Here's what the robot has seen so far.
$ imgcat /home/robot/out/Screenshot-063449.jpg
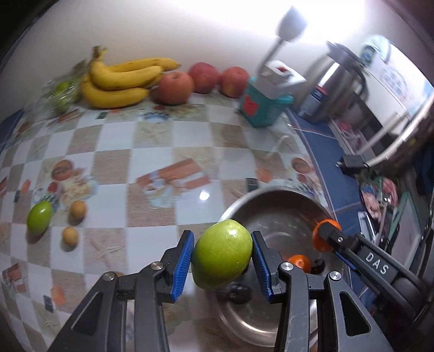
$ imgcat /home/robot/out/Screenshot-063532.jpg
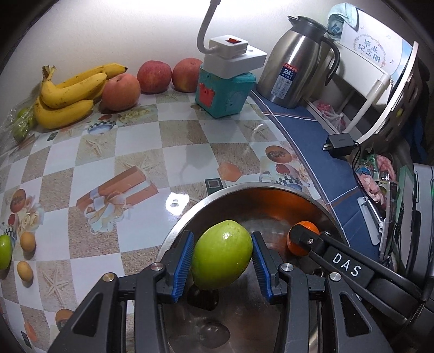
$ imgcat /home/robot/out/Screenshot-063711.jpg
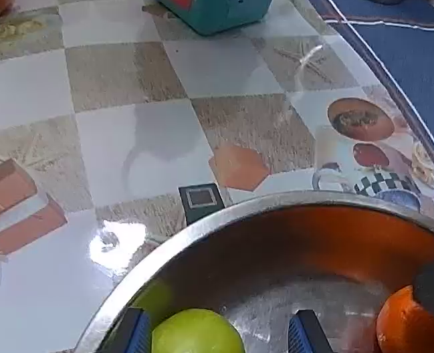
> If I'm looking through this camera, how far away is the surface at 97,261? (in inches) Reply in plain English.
I'd say 6.8 inches.
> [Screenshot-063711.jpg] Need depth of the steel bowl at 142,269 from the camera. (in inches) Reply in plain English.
Depth: 5.6 inches.
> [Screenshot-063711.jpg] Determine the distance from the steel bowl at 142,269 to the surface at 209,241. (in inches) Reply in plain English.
The distance is about 1.1 inches.
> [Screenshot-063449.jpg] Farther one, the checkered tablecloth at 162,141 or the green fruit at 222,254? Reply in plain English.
I think the checkered tablecloth.
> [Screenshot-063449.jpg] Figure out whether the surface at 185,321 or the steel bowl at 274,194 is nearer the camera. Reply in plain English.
The surface at 185,321 sits closer.
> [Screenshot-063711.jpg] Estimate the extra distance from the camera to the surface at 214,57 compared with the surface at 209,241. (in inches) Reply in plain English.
Close to 4.5 inches.
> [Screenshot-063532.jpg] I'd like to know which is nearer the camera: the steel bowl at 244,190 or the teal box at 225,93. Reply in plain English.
The steel bowl, it seems.
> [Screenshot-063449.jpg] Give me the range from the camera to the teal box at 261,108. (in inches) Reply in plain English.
I'd say 11.0 inches.
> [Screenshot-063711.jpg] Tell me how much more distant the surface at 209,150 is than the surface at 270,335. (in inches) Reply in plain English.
It's 2.0 inches farther away.
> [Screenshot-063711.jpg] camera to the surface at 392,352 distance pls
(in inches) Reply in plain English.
It's roughly 6.2 inches from the lens.
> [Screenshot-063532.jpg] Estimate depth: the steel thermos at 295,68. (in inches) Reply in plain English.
The camera is 11.3 inches from the steel thermos at 295,68.
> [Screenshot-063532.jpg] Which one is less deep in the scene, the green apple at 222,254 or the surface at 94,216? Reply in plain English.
The green apple at 222,254.
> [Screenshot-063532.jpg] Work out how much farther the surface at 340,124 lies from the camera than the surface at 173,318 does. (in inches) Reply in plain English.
Looks like 12.7 inches.
